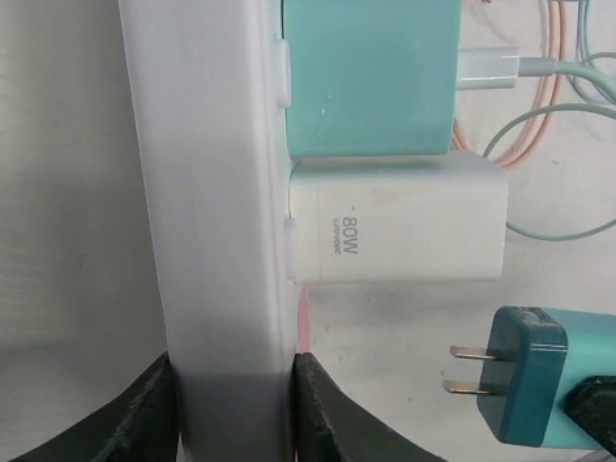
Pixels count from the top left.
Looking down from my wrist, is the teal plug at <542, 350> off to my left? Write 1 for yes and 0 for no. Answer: 0
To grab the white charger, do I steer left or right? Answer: Right.
